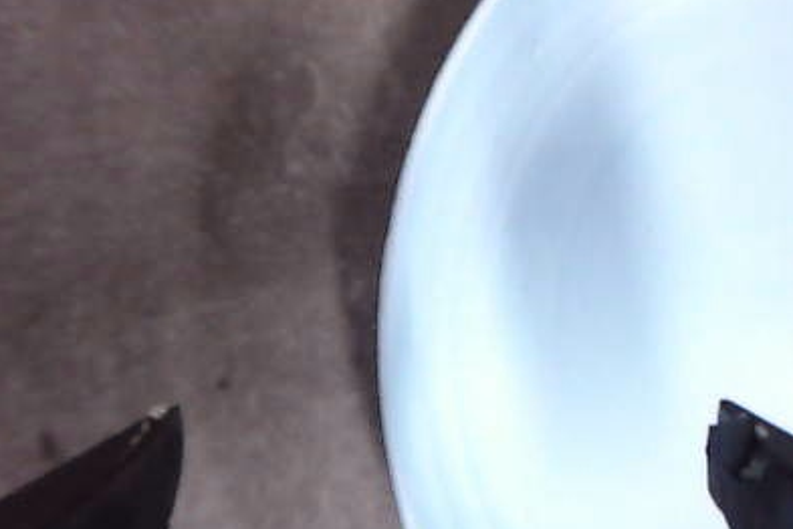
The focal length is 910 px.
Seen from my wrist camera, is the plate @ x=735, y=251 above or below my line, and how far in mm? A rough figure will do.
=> 4 mm up.
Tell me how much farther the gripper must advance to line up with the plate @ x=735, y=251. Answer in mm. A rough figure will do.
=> Approximately 65 mm.
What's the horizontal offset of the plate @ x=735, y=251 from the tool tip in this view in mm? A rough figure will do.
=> 60 mm to the right.
